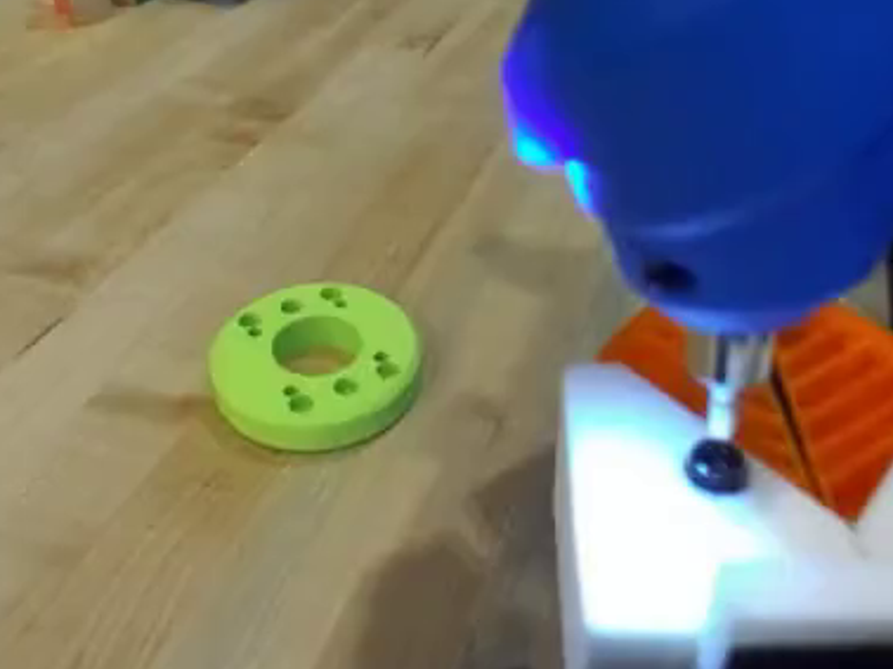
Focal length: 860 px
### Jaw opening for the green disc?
3.4 in

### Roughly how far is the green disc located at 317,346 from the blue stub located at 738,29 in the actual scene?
13.4 in

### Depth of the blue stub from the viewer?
2.9 in

